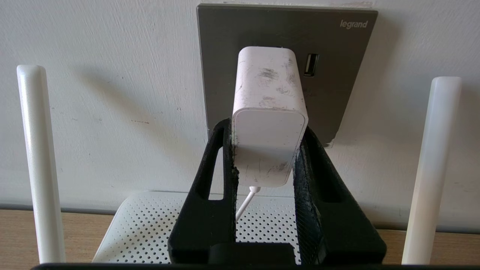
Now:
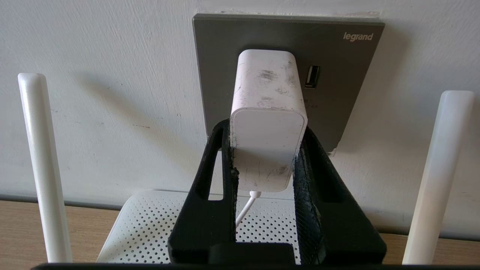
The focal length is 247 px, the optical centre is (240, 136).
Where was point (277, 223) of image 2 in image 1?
[277, 220]
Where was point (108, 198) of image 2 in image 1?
[102, 202]
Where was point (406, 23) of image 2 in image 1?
[397, 12]
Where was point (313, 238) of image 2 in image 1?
on the gripper
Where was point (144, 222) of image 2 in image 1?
[142, 222]
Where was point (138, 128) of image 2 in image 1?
[137, 124]
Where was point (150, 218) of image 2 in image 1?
[147, 219]
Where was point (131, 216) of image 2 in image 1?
[128, 218]
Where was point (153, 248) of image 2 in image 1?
[151, 248]
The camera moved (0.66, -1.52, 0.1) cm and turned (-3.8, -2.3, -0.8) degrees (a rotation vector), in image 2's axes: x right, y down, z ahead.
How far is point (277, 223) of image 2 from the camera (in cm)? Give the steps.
In image 1: (277, 220)
Lens distortion: small
With the camera's turn undone = (277, 220) rotated by (3.8, 2.3, 0.8) degrees = (285, 203)
Shift in y = 203 - 223 = -20 px
Pixels from centre = 203 - 136 = 67 px
Depth = (focal length * move down - pixels from centre * move ahead) / shift = (247 * (-1.52) - 67 * 0.1) / (-20) = (-375.44 - 6.7) / (-20) = -382.14 / (-20) = 19.1 cm
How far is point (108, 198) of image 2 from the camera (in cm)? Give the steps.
In image 1: (102, 202)
Lens distortion: small
With the camera's turn undone = (102, 202) rotated by (3.8, 2.3, 0.8) degrees = (116, 182)
Shift in y = 182 - 198 = -16 px
Pixels from centre = 182 - 136 = 46 px
Depth = (focal length * move down - pixels from centre * move ahead) / shift = (247 * (-1.52) - 46 * 0.1) / (-16) = (-375.44 - 4.6) / (-16) = -380.04 / (-16) = 23.8 cm
